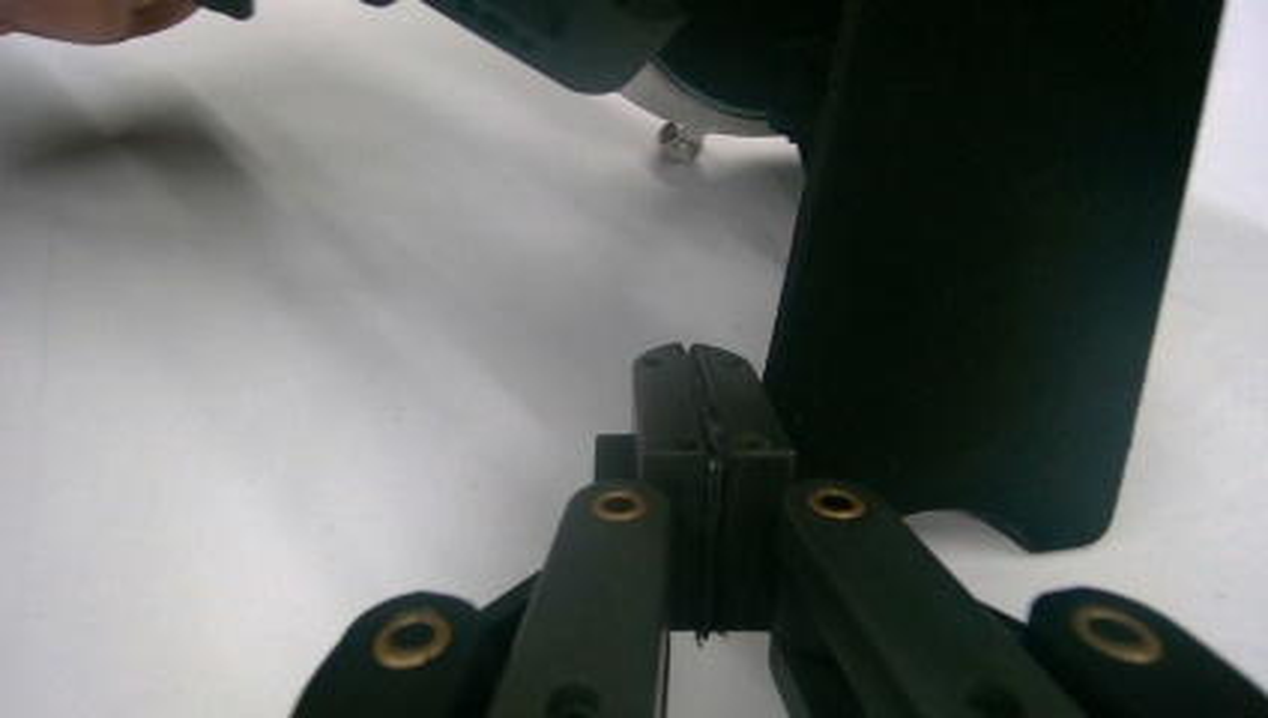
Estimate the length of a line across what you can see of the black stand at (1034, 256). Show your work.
Physical span: about 6.3 cm
Edge pixels: (799, 207), (1165, 284)
Apparent span = sqrt((1165 - 799)^2 + (284 - 207)^2) = 374 px
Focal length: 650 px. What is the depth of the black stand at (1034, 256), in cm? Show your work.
Distance = focal length * physical span / apparent span = 650 * 6.3 / 374 = 10.9 cm
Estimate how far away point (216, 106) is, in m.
0.19
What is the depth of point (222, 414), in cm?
13.0
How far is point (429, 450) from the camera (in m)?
0.13
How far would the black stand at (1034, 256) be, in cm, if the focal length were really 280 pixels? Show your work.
Distance = focal length * physical span / apparent span = 280 * 6.3 / 374 = 4.7 cm
